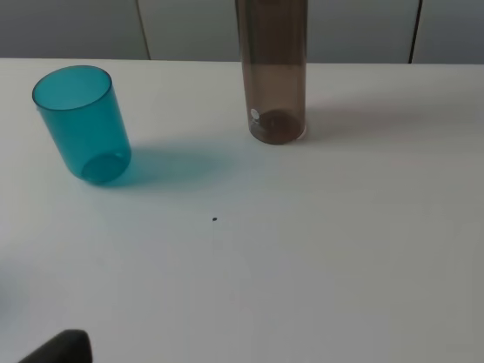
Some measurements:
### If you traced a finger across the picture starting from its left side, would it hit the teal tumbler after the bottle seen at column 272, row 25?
no

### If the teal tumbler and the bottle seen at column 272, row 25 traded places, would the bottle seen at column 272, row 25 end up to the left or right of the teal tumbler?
left

